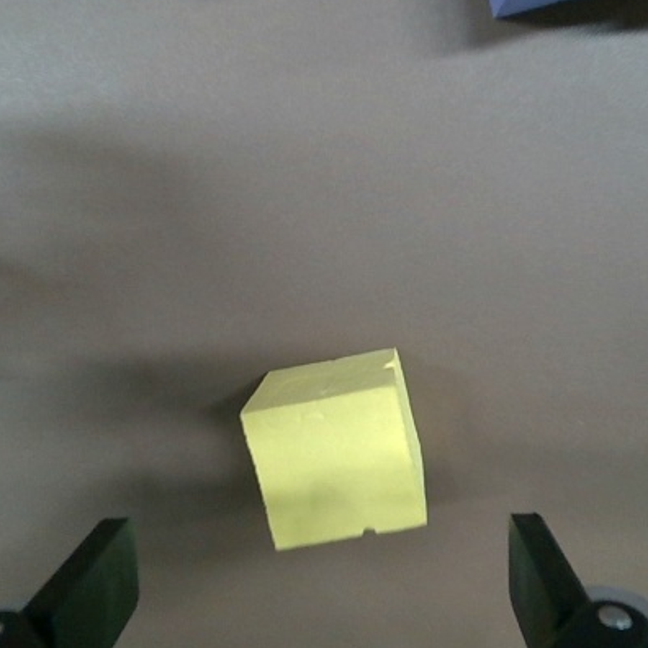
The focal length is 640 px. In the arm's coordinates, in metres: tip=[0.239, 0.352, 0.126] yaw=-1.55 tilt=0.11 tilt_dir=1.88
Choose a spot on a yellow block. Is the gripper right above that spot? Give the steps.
Yellow block: at (336, 447)
Where the gripper would land: (355, 425)
Error right in the picture ≈ -0.007 m
Error up in the picture ≈ -0.009 m
Picture right, in the arm's axes = (cos(yaw), sin(yaw)) = (cos(-1.55), sin(-1.55)) = (0.021, -1.000)
Picture up, in the arm's axes = (-sin(yaw), cos(yaw)) = (1.000, 0.021)
Move = error right × picture right + error up × picture up = -0.007 × (0.021, -1.000) + (-0.009) × (1.000, 0.021) = (-0.009, 0.007) m
Goal = tip + move = (0.239, 0.352) + (-0.009, 0.007) = (0.230, 0.359) m
Distance to move = √((-0.009)² + 0.007²) = 0.011 m
Lined up (within 0.02 m)? 0.011 < 0.02, so yes
